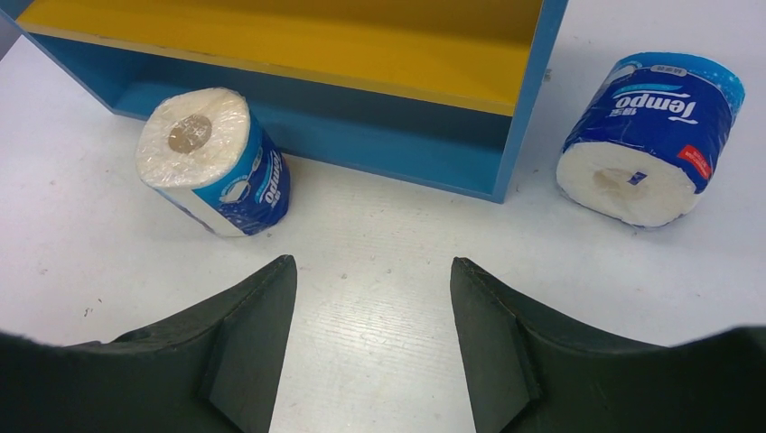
(1) Should you shift left or right to be lined up with the blue-and-white paper towel roll located at [645, 143]?
Solution: Right
(2) Would the gripper still be short of the blue-and-white paper towel roll located at [645, 143] after advancing 300 millimetres in the direction it points? (yes/no)
Solution: No
